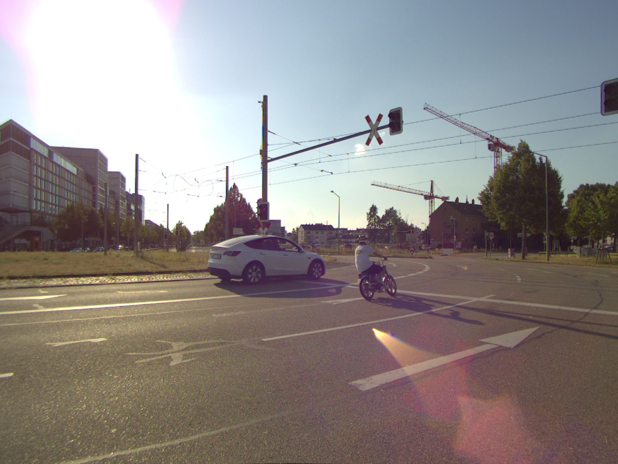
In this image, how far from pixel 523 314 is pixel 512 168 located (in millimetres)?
38735

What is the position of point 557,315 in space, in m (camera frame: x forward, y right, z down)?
(7.92, 5.01, 1.62)

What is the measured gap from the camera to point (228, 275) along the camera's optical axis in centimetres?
1192

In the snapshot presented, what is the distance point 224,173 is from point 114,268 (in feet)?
82.4

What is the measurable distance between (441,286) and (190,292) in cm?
762

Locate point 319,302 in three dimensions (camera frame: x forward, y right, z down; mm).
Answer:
(8770, 232, 1560)

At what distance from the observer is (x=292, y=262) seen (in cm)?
1366

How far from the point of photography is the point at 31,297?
875 cm

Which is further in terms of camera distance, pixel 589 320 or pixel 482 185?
pixel 482 185

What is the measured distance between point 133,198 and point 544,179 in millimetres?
40235

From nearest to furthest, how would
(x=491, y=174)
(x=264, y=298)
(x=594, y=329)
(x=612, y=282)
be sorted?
(x=594, y=329) → (x=264, y=298) → (x=612, y=282) → (x=491, y=174)

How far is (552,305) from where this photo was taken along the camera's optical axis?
9130 mm

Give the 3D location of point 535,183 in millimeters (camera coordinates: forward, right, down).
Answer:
(38555, 22262, -4627)

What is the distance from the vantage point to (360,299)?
9.37m

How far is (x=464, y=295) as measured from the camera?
10328 millimetres

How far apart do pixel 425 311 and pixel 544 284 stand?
25.2ft

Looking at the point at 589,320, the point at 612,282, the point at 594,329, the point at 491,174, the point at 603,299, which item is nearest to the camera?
the point at 594,329

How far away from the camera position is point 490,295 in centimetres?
1044

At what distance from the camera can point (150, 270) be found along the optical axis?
14.6 m

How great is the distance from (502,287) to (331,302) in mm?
6834

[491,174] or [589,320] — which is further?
[491,174]

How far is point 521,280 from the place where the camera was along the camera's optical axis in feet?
49.0
